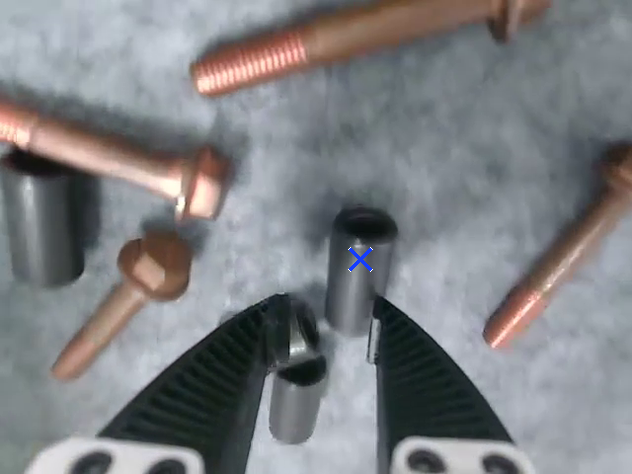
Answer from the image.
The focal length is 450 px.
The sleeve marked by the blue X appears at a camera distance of 12.4cm.
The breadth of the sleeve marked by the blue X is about 1.8cm.
